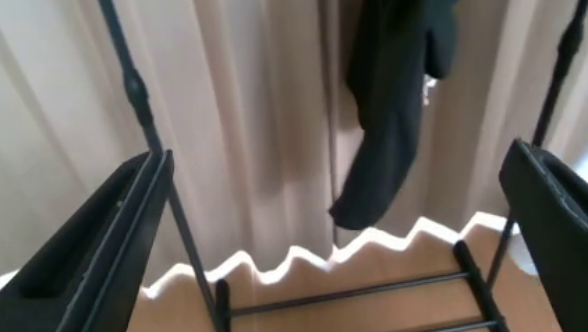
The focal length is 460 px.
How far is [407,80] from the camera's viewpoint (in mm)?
556

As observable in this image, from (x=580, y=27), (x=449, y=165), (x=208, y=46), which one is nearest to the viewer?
(x=580, y=27)

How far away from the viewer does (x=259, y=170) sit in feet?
3.826

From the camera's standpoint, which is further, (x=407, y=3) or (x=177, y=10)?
(x=177, y=10)

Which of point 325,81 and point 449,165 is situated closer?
point 325,81

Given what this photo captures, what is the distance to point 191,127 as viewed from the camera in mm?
1094

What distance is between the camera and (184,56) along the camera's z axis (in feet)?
3.204

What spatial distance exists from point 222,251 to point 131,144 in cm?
46.1

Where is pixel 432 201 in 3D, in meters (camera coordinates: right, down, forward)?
(0.433, 0.111, 1.409)

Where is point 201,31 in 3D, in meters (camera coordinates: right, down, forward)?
(-0.190, -0.277, 0.948)

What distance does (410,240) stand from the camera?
4.887 feet

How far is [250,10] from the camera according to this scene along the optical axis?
3.040ft

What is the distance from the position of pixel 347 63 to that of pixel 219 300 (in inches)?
31.82

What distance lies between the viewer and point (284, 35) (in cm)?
97.7

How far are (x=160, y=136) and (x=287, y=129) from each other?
304 millimetres

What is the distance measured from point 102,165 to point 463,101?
918 mm

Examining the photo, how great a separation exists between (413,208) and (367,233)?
198 millimetres

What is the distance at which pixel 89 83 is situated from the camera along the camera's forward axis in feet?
3.291

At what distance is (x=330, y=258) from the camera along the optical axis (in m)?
1.459

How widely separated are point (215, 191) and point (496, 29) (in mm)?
793

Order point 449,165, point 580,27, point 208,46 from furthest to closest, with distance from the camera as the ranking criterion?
point 449,165
point 208,46
point 580,27

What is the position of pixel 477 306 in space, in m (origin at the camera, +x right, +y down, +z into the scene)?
(0.535, 0.409, 1.299)

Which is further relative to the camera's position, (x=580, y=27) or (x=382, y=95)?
(x=580, y=27)
